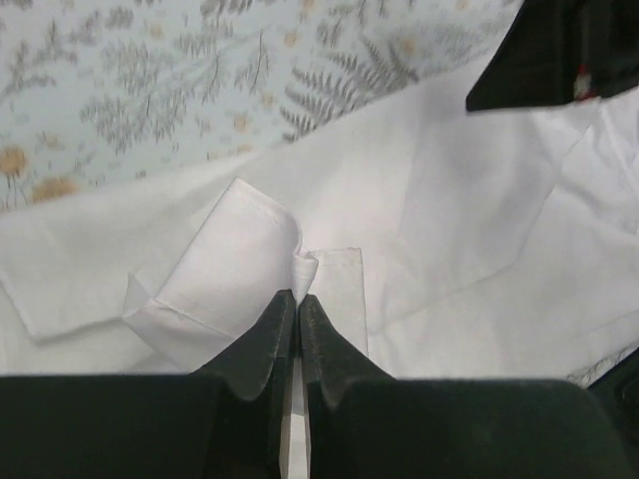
Input: farther from camera: the spot at pixel column 384, row 156 or the spot at pixel column 600, row 173?
Output: The spot at pixel column 600, row 173.
Input: What's the camera depth reading for the white fabric at column 440, row 225?
Output: Roughly 36.5 cm.
Input: Give me the depth of the spot at pixel column 340, row 237.
Output: Roughly 33.8 cm.
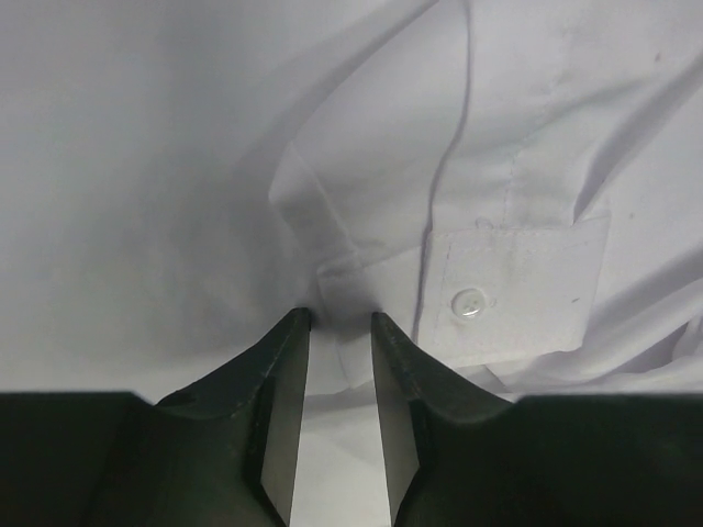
Input: farther from camera: the buttoned cuff at column 511, row 291 or the spot at pixel column 315, row 80?
Output: The buttoned cuff at column 511, row 291.
Input: What's the camera depth reading for the spot at pixel column 500, row 363?
Output: Roughly 17.2 cm.
Input: Give me the depth of the spot at pixel column 449, row 280.
Output: Roughly 14.7 cm.
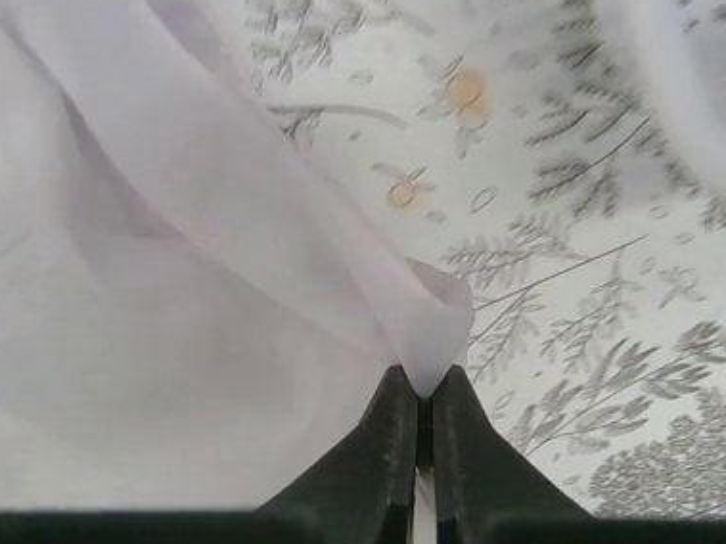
Input: What's the camera depth reading for the spot at pixel column 284, row 357?
Output: Roughly 26.1 cm.
Input: Give me the depth of the spot at pixel column 723, row 69.
Output: Roughly 27.0 cm.
